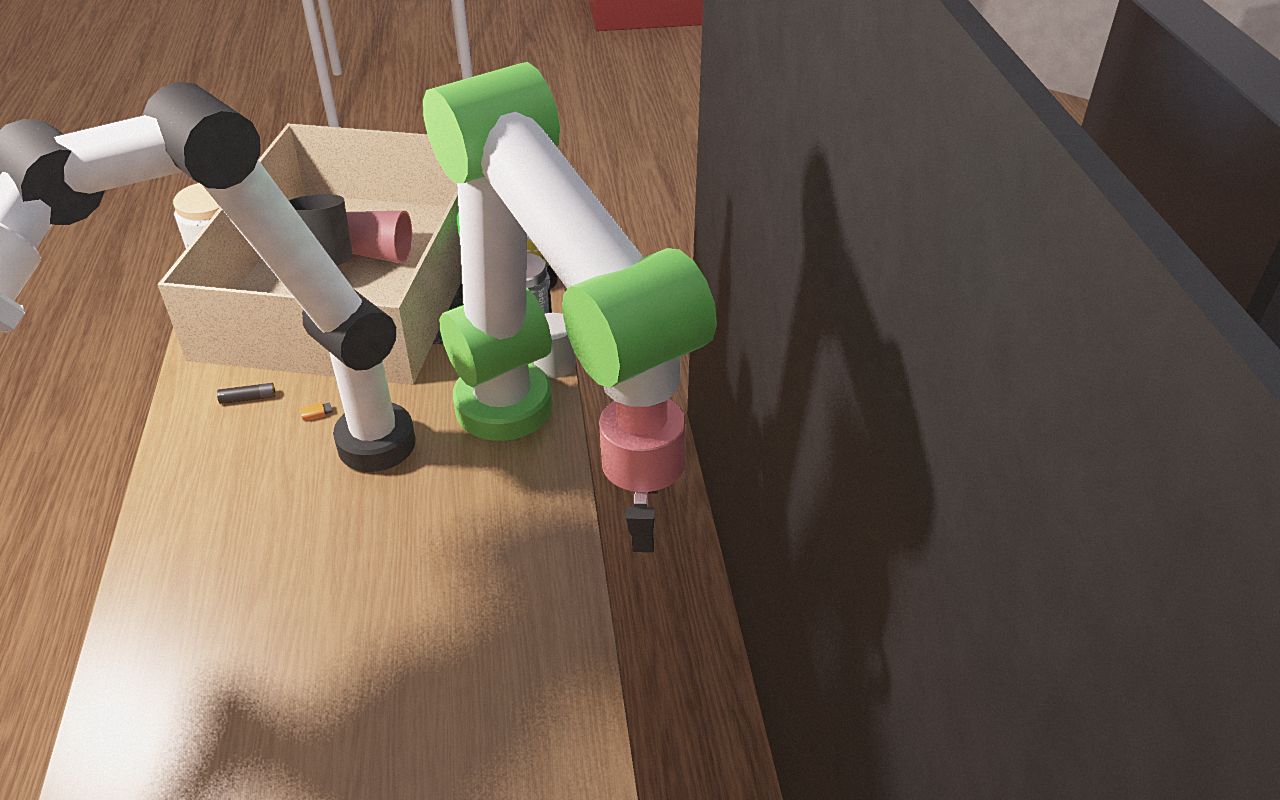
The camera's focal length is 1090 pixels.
Q1. Can you tell me which is farther away, point (x=683, y=324) or point (x=304, y=63)?
A1. Point (x=304, y=63) is farther.

Q2. is the battery at (x=246, y=393) closer than 0.9 meters to the camera
Return a boolean.
A2. False

Q3. Check which of the plug at (x=315, y=411) and point (x=419, y=248) is farther from the camera.
A3. Point (x=419, y=248) is further.

Q4. Estimate the camera's range to the cup at (x=381, y=234). Roughly is fine.
A4. I'd say 1.5 meters.

Q5. Along the viewing direction, how far away is point (x=431, y=297)? Roughly is fine.
A5. Maybe 1.4 meters.

Q6. What's the depth of point (x=259, y=265) in this frame? Roughly is fine.
A6. I'd say 1.5 meters.

Q7. Of point (x=739, y=317) and point (x=513, y=369), which sits deeper in the scene?
A7. Probably point (x=739, y=317).

Q8. Now find how far the battery at (x=246, y=393) is from the cup at (x=381, y=234). Roughly is fine.
A8. The distance is about 0.3 meters.

